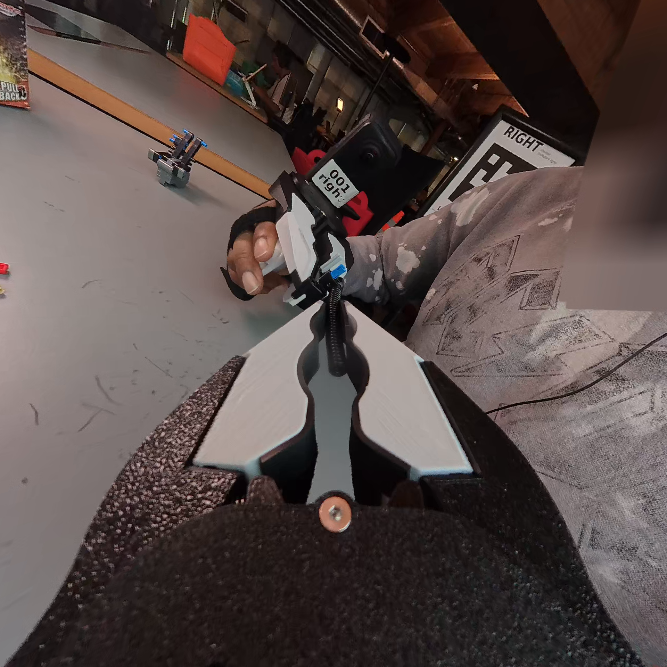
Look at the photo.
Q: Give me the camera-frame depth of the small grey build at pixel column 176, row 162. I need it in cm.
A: It's about 43.3 centimeters away.
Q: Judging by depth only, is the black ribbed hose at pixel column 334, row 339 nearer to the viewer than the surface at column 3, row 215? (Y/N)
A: Y
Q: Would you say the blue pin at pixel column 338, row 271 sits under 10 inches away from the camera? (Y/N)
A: Y
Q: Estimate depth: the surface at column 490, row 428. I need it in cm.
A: I'd say 7.3 centimeters.
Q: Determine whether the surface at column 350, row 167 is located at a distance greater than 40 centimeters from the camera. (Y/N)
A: N
